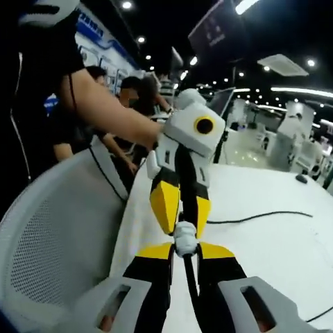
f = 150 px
The 3D distance between the surface at (134, 133) and the surface at (100, 244) comes to 9 inches.
The extra depth of the surface at (134, 133) over the surface at (169, 216) is 7 inches.
The z-distance from the camera to the surface at (281, 190) is 22 inches.
From the lens, the surface at (190, 97) is about 8 inches away.
For the surface at (100, 244) versus the surface at (225, 209), the deeper object is the surface at (225, 209).
The estimated depth of the surface at (125, 262) from the camera is 9 inches.
The actual distance between the surface at (190, 97) and the surface at (125, 262) is close to 12 inches.
Measured in 3D, the distance from the surface at (169, 216) to the surface at (281, 190) is 28 inches.
